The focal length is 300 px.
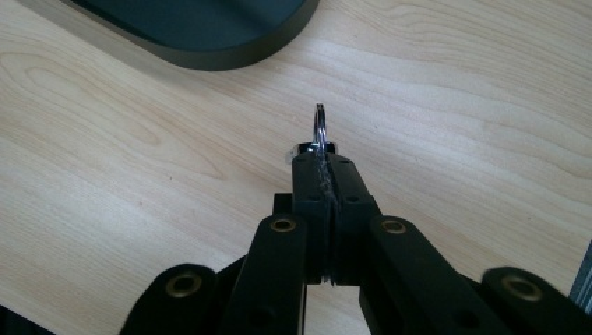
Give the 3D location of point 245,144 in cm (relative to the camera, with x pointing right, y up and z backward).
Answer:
(-3.3, 1.5, -19.7)

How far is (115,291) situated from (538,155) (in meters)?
0.283

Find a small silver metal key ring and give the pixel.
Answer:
(320, 129)

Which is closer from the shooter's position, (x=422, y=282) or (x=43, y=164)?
(x=422, y=282)

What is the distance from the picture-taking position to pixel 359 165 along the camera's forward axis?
19.5 cm

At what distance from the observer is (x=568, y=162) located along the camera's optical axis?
0.638 feet

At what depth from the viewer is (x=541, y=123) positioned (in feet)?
0.645

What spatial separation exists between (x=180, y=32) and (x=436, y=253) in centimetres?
20.5

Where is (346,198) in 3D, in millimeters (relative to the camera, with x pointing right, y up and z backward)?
(14, -8, -80)

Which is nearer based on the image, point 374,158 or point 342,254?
point 342,254

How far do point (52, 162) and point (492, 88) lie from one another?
0.959ft

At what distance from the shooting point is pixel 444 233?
19.1 centimetres

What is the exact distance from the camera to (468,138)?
0.643 ft

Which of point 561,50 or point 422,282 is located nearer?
point 422,282

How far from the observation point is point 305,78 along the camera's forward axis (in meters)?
0.200

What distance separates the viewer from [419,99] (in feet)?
0.651

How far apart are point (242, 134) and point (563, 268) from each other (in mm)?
219

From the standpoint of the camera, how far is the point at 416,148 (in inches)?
7.70
